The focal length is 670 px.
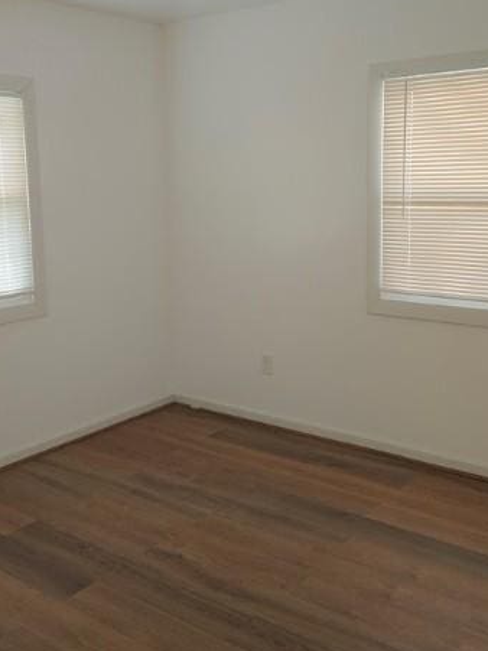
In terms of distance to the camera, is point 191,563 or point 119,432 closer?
point 191,563

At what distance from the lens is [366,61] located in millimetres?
3521

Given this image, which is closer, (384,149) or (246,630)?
(246,630)

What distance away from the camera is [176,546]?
2936mm

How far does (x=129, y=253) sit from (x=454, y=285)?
204 centimetres

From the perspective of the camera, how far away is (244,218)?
4.16 meters

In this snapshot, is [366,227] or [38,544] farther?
[366,227]

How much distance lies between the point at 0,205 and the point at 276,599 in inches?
95.9

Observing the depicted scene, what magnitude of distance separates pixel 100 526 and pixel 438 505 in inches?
62.9

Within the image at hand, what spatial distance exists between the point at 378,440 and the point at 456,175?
1543 mm

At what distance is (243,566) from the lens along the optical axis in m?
2.79

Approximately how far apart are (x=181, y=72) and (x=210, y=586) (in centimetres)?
312

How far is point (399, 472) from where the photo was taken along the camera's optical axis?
3629 mm

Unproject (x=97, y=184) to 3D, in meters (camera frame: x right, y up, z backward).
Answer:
(-0.90, 0.87, -4.04)

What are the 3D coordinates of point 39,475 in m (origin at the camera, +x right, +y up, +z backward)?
(-1.11, -0.81, -3.64)

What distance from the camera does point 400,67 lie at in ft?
11.2

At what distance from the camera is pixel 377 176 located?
11.8ft

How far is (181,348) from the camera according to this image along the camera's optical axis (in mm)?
4694

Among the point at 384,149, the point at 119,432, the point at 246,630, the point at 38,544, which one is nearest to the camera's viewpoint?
the point at 246,630

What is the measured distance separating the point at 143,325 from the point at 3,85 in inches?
69.5

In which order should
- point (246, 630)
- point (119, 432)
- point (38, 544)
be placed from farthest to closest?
point (119, 432)
point (38, 544)
point (246, 630)

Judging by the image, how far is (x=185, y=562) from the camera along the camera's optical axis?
2818 millimetres

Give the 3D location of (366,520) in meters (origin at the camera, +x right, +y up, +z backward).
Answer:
(0.56, -0.89, -3.15)
